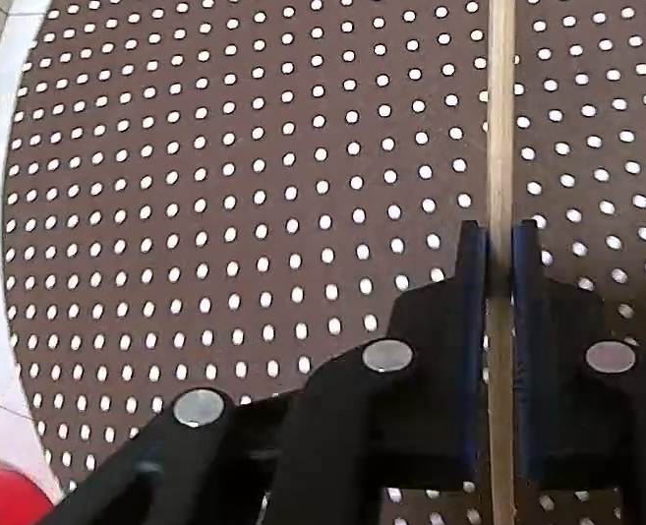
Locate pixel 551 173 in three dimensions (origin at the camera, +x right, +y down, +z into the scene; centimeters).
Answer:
(7.2, -2.7, 18.0)

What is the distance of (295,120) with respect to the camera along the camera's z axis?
7.99 inches

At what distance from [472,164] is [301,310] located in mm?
72

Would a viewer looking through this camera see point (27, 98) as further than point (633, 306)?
Yes

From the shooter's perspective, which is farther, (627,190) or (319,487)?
(627,190)

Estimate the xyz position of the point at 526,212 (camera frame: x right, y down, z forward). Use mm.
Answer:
(63, -15, 181)

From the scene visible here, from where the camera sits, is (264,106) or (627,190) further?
(264,106)

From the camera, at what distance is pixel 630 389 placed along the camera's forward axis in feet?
0.231

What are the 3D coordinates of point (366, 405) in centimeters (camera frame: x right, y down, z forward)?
(0.5, 1.9, 7.9)

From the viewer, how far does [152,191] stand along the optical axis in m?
0.213

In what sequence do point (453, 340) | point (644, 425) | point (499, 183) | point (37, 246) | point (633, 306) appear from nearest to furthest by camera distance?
point (644, 425) → point (453, 340) → point (499, 183) → point (633, 306) → point (37, 246)

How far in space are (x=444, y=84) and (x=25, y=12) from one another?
4.040 ft

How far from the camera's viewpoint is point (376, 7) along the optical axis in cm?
20.1

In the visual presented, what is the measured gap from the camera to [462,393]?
0.267 ft

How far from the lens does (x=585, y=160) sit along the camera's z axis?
0.584 feet

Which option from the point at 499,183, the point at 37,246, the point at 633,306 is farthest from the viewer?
the point at 37,246

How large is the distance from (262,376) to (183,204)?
2.48 inches

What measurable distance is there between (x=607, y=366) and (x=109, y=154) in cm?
19.3

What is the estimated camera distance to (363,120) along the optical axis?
197 millimetres

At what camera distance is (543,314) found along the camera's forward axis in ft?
0.299

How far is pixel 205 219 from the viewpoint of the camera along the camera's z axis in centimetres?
20.6

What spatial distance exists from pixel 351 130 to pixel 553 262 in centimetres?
7.8

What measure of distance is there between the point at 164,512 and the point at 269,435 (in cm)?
2.1
